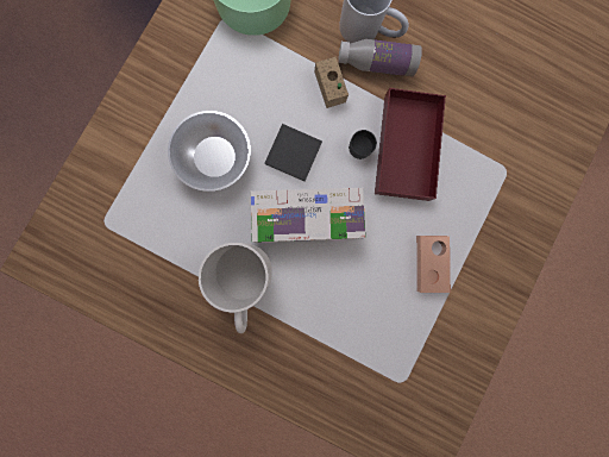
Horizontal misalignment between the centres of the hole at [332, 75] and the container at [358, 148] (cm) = 11.7
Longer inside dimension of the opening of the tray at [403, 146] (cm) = 16.4
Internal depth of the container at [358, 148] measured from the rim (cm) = 1.9
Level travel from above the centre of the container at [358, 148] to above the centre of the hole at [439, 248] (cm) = 20.4
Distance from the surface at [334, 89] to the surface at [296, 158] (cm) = 12.2
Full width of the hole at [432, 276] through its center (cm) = 2.2
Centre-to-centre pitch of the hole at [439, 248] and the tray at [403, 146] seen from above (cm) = 17.1
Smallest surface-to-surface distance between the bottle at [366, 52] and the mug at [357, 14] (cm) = 0.8
